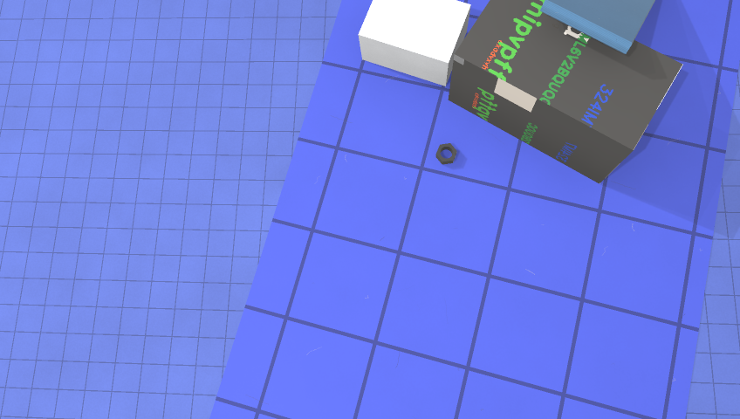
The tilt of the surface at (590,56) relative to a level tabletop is 0°.
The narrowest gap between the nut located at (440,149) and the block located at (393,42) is 3.5 cm.
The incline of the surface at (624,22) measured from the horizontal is 36°.
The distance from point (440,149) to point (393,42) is 6.0 cm.
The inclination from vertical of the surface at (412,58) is 0°.
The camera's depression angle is 75°.
